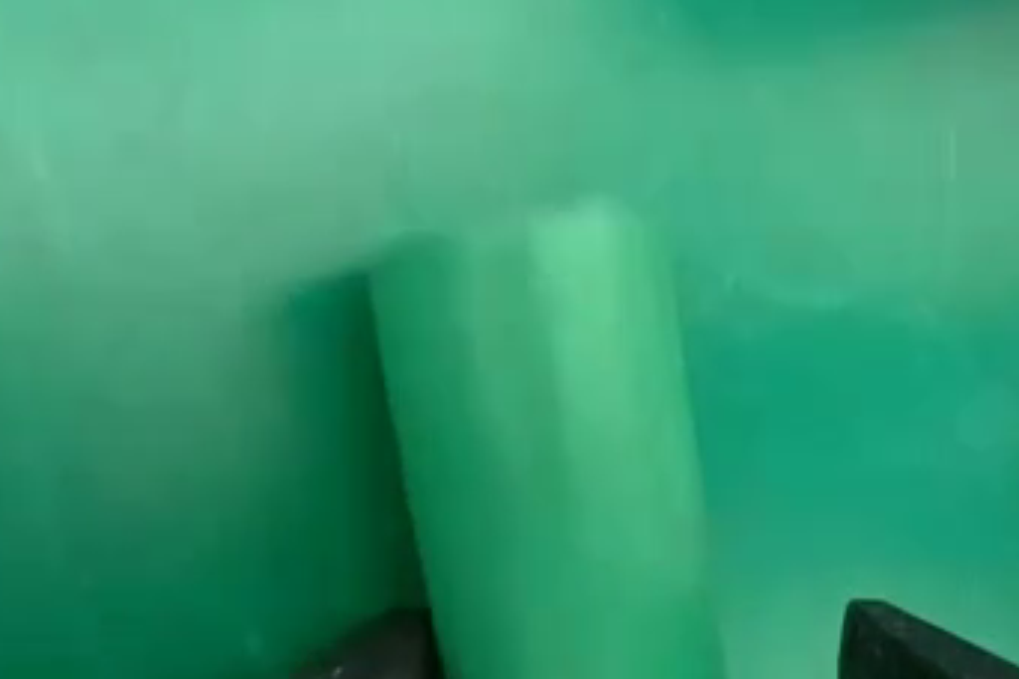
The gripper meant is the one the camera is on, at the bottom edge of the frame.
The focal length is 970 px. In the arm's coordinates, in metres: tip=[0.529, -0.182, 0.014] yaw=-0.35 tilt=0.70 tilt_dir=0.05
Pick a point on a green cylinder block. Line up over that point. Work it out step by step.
Green cylinder block: at (558, 507)
Where the gripper would land: (624, 653)
Gap right in the picture ≈ -0.017 m
Gap up in the picture ≈ 0.019 m
Picture right, in the arm's axes = (cos(yaw), sin(yaw)) = (cos(-0.35), sin(-0.35)) = (0.939, -0.343)
Picture up, in the arm's axes = (-sin(yaw), cos(yaw)) = (0.343, 0.939)
Move = gap right × picture right + gap up × picture up = -0.017 × (0.939, -0.343) + 0.019 × (0.343, 0.939) = (-0.009, 0.024) m
Goal = tip + move = (0.529, -0.182) + (-0.009, 0.024) = (0.520, -0.158) m
Length of the move = √((-0.009)² + 0.024²) = 0.026 m
Lined up before the move (within 0.02 m)? 0.026 ≥ 0.02, so no
